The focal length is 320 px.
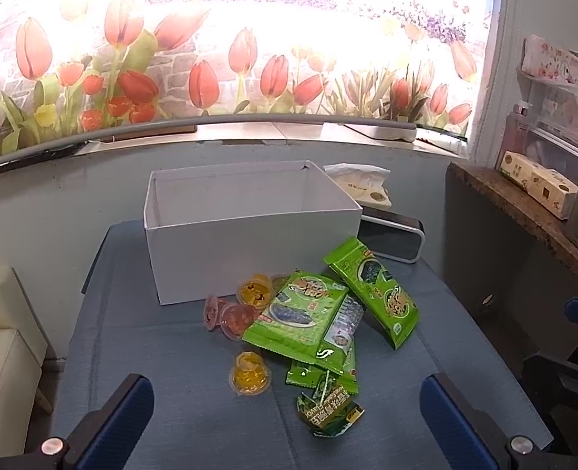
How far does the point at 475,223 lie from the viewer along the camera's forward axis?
0.958m

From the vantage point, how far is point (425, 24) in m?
0.626

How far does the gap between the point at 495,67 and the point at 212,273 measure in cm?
90.3

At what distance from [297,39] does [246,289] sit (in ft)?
1.711

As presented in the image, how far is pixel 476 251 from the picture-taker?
40.55 inches

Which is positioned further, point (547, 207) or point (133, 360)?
point (547, 207)

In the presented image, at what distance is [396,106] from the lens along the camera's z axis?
0.744m

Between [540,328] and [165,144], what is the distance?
1.542 meters

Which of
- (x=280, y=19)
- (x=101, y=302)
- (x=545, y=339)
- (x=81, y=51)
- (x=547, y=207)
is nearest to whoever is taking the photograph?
(x=101, y=302)

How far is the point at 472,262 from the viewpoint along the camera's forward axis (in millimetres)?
1056

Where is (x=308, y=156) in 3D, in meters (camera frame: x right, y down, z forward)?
(0.045, -0.182, 0.731)

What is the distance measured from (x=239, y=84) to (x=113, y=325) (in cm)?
50.1

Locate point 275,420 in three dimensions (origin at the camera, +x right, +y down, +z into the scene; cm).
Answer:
(-1.4, 18.2, 28.2)

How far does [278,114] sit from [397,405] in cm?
59.1

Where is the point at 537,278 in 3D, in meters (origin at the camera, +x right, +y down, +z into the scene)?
(1.076, 0.142, 1.086)

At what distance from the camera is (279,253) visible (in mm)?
428

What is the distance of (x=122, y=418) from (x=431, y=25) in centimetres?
90.1

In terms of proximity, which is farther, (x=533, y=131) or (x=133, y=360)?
(x=533, y=131)

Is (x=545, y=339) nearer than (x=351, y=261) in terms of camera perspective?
No

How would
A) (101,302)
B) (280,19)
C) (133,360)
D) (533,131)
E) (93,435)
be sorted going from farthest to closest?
1. (533,131)
2. (280,19)
3. (101,302)
4. (133,360)
5. (93,435)

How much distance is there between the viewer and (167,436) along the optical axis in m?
0.251

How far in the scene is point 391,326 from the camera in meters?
0.376

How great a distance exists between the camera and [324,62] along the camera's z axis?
24.75 inches
